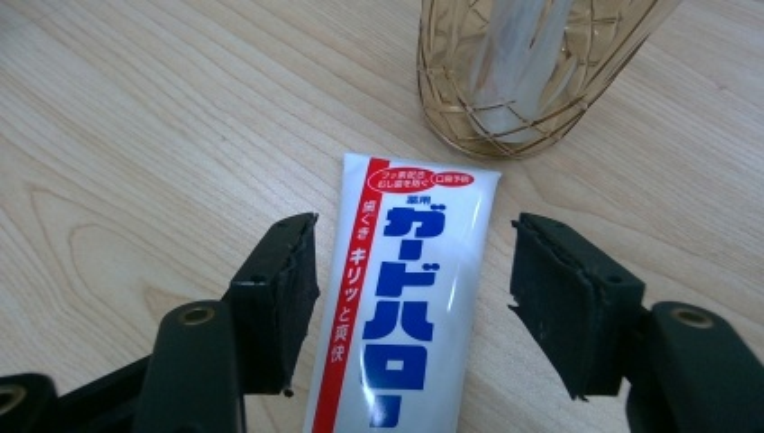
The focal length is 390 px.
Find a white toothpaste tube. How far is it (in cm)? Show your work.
Pixel: (406, 298)
Opposite edges: (327, 290), (472, 313)
Size in pixels = √((472 − 327)² + (313 − 290)²) = 147 px
Real size ≈ 4.5 cm
Depth = focal length × real size / size in pixels = 390 × 4.5 / 147 = 11.9 cm
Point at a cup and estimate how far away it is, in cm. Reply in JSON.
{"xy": [530, 73], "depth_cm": 11.7}
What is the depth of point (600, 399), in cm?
13.1
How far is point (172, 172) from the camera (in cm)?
16.3
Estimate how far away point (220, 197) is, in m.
0.159
